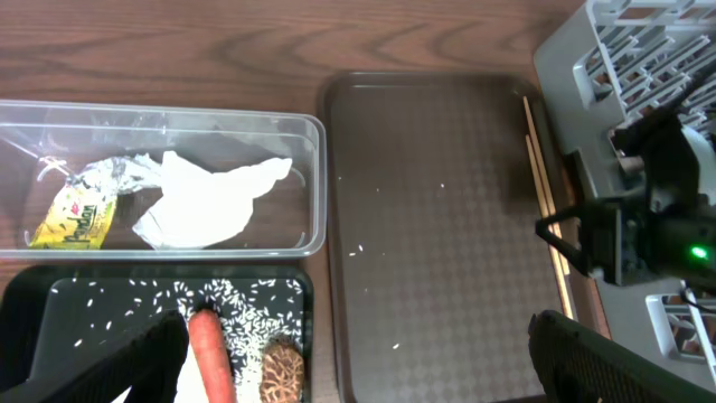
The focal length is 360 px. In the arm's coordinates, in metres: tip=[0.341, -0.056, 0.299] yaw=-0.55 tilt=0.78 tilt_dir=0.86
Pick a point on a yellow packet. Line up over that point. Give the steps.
Yellow packet: at (73, 228)
Going straight down, the gripper lands at: (313, 320)
Gap right in the image ≈ -0.223 m
Gap up in the image ≈ 0.077 m
Image right, in the arm's axes = (cos(yaw), sin(yaw)) = (cos(-0.55), sin(-0.55)) = (0.853, -0.523)
Image up, in the arm's axes = (-sin(yaw), cos(yaw)) = (0.523, 0.853)
Move = gap right × image right + gap up × image up = -0.223 × (0.853, -0.523) + 0.077 × (0.523, 0.853) = (-0.150, 0.182) m
Goal = tip + move = (0.341, -0.056) + (-0.150, 0.182) = (0.191, 0.126) m
Length of the move = √((-0.150)² + 0.182²) = 0.236 m
Lined up to begin with (within 0.02 m)? 0.236 ≥ 0.02, so no
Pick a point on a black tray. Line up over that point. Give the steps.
Black tray: at (50, 318)
Going straight down, the gripper lands at: (313, 320)
Gap right in the image ≈ -0.253 m
Gap up in the image ≈ -0.001 m
Image right, in the arm's axes = (cos(yaw), sin(yaw)) = (cos(-0.55), sin(-0.55)) = (0.853, -0.523)
Image up, in the arm's axes = (-sin(yaw), cos(yaw)) = (0.523, 0.853)
Move = gap right × image right + gap up × image up = -0.253 × (0.853, -0.523) + (-0.001) × (0.523, 0.853) = (-0.216, 0.131) m
Goal = tip + move = (0.341, -0.056) + (-0.216, 0.131) = (0.125, 0.075) m
Length of the move = √((-0.216)² + 0.131²) = 0.253 m
Lined up to begin with (within 0.02 m)? 0.253 ≥ 0.02, so no
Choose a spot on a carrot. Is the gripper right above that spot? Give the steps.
Carrot: at (205, 325)
Going straight down, the gripper lands at: (313, 320)
Gap right in the image ≈ -0.102 m
Gap up in the image ≈ -0.005 m
Image right, in the arm's axes = (cos(yaw), sin(yaw)) = (cos(-0.55), sin(-0.55)) = (0.853, -0.523)
Image up, in the arm's axes = (-sin(yaw), cos(yaw)) = (0.523, 0.853)
Move = gap right × image right + gap up × image up = -0.102 × (0.853, -0.523) + (-0.005) × (0.523, 0.853) = (-0.090, 0.049) m
Goal = tip + move = (0.341, -0.056) + (-0.090, 0.049) = (0.251, -0.007) m
Length of the move = √((-0.090)² + 0.049²) = 0.102 m
Lined up (within 0.02 m)? 0.102 ≥ 0.02, so no
